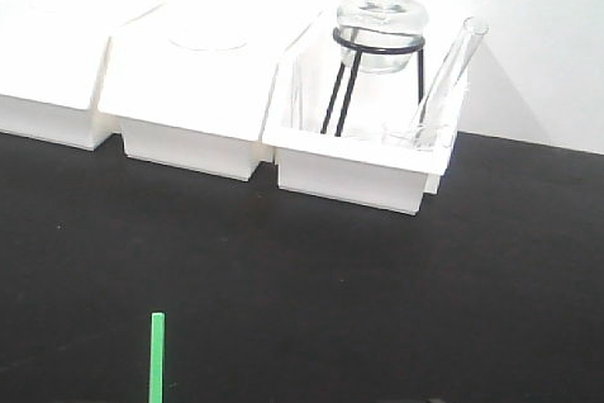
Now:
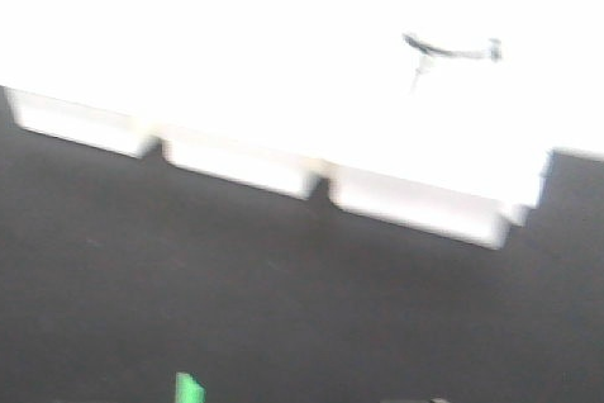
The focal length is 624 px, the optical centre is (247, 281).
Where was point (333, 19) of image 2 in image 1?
[267, 18]
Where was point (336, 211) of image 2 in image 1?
[276, 189]
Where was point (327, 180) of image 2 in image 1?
[266, 162]
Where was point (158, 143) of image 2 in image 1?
[110, 136]
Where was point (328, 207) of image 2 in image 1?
[269, 186]
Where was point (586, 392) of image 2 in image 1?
[490, 327]
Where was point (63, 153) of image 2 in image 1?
[22, 149]
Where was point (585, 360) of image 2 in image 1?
[490, 302]
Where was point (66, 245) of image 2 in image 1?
[31, 229]
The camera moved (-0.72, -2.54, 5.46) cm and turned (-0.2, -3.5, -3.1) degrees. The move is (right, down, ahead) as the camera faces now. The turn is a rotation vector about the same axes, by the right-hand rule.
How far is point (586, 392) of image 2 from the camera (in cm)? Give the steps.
Same point in image 1: (490, 327)
Lens distortion: small
With the camera's turn undone = (490, 327) rotated by (0.2, 3.5, 3.1) degrees = (532, 340)
Parallax in x = 532 - 586 = -54 px
Pixels from centre = 532 - 247 = 285 px
Depth = (focal length · move right - pixels from centre · move ahead) / parallax = (624 · (-0.72) - 285 · 5.46) / (-54) = (-449.28 - 1556.1) / (-54) = -2005.38 / (-54) = 37.1 cm
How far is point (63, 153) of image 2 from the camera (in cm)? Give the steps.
Same point in image 1: (22, 149)
Lens distortion: small
With the camera's turn undone = (22, 149) rotated by (0.2, 3.5, 3.1) degrees = (71, 139)
Parallax in y = 139 - 153 = -14 px
Pixels from centre = 139 - 281 = -142 px
Depth = (focal length · move down - pixels from centre · move ahead) / parallax = (624 · (-2.54) - (-142) · 5.46) / (-14) = (-1584.96 - (-775.32)) / (-14) = -809.64 / (-14) = 57.8 cm
